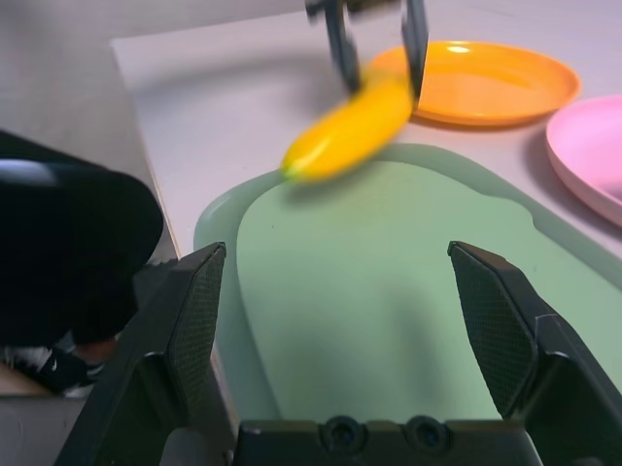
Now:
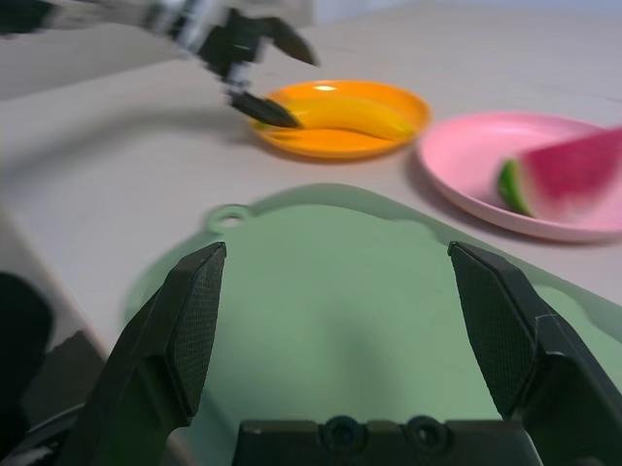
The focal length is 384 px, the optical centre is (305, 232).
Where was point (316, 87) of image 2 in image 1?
[449, 48]
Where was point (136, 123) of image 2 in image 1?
[266, 65]
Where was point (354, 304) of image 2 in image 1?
[415, 265]
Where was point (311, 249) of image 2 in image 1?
[390, 206]
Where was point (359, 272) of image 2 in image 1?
[432, 237]
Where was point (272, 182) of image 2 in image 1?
hidden
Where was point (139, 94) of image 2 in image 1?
[276, 39]
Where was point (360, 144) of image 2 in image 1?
[482, 112]
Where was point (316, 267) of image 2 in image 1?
[389, 223]
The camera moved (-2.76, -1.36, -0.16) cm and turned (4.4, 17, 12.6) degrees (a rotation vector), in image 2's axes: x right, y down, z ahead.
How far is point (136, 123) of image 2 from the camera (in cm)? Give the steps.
Match in image 1: (266, 65)
Lens distortion: small
With the camera's turn undone = (266, 65) rotated by (-4.4, -17, -12.6) degrees = (112, 112)
Parallax in x = 112 - 136 = -24 px
Pixels from centre = 112 - 305 = -193 px
Depth = (focal length · move right - pixels from centre · move ahead) / parallax = (384 · (-2.76) - (-193) · (-0.16)) / (-24) = (-1059.84 - 30.88) / (-24) = -1090.72 / (-24) = 45.4 cm
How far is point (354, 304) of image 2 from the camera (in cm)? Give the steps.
Match in image 1: (415, 265)
Lens distortion: small
With the camera's turn undone = (415, 265) rotated by (-4.4, -17, -12.6) degrees = (307, 281)
Parallax in x = 307 - 354 = -47 px
Pixels from centre = 307 - 305 = 2 px
Depth = (focal length · move right - pixels from centre · move ahead) / parallax = (384 · (-2.76) - 2 · (-0.16)) / (-47) = (-1059.84 - (-0.32)) / (-47) = -1059.52 / (-47) = 22.5 cm
